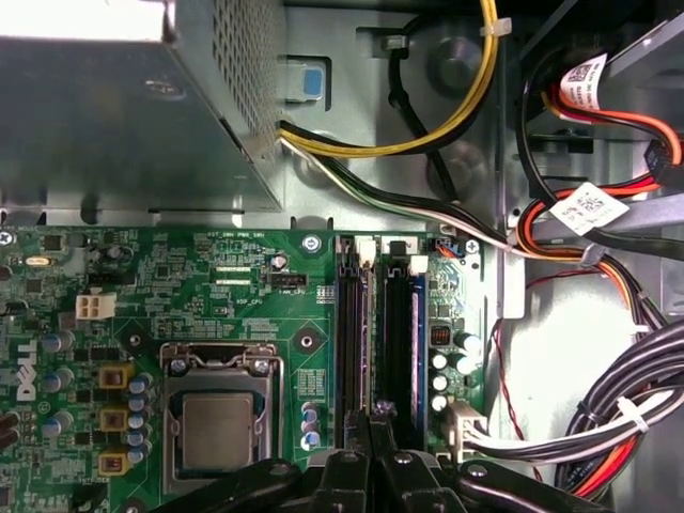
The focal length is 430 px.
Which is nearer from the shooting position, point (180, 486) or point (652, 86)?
point (652, 86)

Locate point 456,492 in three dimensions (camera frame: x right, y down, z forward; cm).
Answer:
(2.6, 5.1, 9.3)

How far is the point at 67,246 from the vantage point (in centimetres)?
18.4

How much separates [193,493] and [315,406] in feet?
0.350

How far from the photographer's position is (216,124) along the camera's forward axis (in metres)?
0.076

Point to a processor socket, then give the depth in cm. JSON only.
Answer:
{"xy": [219, 423], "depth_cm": 18.1}

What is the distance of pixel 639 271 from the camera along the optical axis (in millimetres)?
167

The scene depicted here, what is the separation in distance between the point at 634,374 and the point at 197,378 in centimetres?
16.8

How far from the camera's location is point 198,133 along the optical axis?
8.1 cm

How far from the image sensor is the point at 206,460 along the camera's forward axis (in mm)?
181

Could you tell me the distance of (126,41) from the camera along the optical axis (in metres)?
0.048

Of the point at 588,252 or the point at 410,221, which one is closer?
the point at 588,252

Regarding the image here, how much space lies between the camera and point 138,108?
0.224 ft

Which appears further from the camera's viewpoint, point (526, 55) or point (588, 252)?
point (526, 55)

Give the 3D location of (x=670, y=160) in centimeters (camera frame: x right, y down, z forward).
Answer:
(9.6, -3.0, 12.2)

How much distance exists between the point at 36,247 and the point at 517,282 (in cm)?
21.8

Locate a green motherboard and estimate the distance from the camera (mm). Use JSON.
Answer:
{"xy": [192, 310], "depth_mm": 187}

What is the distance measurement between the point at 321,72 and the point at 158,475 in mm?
198

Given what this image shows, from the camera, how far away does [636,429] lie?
139mm
